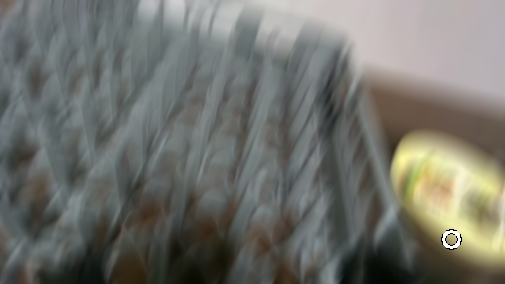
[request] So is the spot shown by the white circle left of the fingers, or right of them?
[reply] Right.
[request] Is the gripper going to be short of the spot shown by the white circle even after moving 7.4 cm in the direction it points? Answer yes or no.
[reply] Yes.
